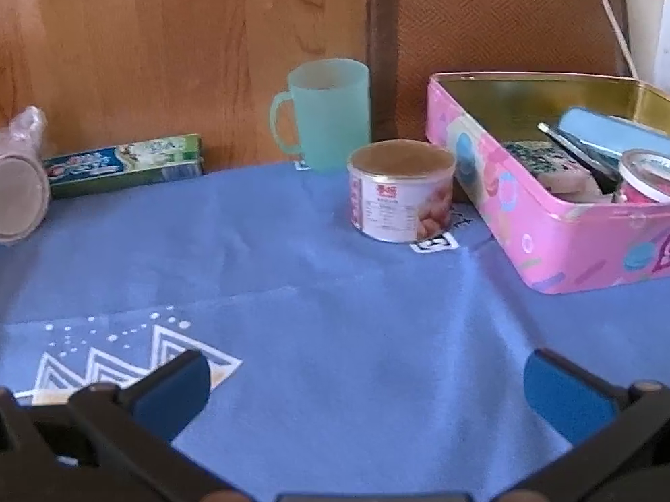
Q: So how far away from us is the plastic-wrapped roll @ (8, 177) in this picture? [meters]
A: 0.390 m or so.
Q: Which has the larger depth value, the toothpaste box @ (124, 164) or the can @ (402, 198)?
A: The toothpaste box is further.
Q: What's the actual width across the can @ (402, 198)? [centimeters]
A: Looks like 8.1 cm.
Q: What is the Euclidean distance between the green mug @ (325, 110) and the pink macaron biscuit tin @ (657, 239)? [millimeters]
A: The distance is about 324 mm.
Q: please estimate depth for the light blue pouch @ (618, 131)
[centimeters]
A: About 47.8 cm.
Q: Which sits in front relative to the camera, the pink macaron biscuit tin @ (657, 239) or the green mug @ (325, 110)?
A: The pink macaron biscuit tin.
